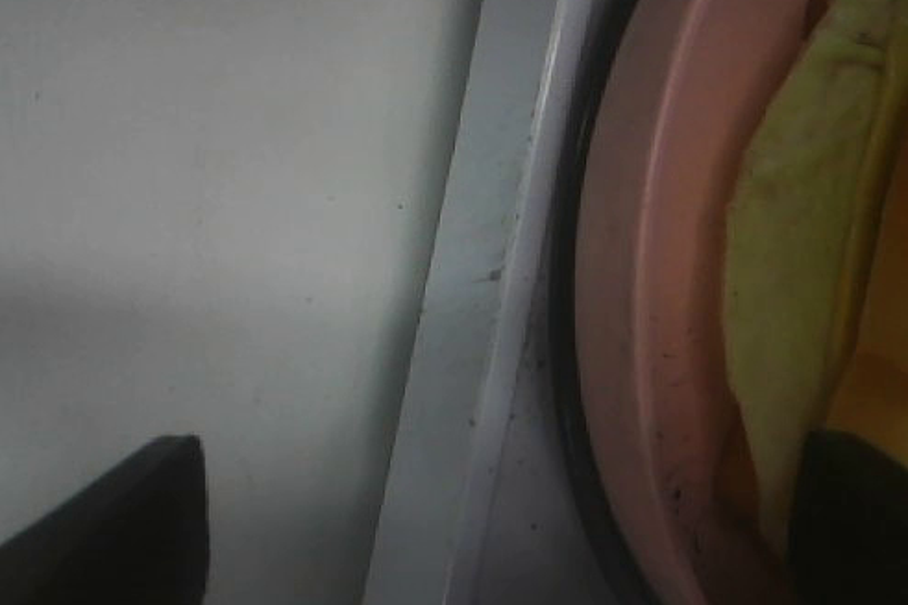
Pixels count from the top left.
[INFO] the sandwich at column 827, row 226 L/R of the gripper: right
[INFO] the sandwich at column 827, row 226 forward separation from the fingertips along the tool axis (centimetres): 7.8
